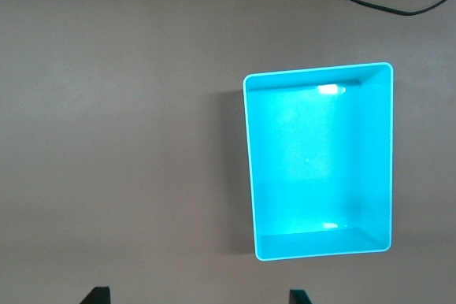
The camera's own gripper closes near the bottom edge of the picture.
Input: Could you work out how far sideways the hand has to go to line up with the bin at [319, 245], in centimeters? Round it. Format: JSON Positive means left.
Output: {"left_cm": -19}
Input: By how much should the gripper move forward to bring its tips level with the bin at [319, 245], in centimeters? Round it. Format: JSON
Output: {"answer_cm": 38}
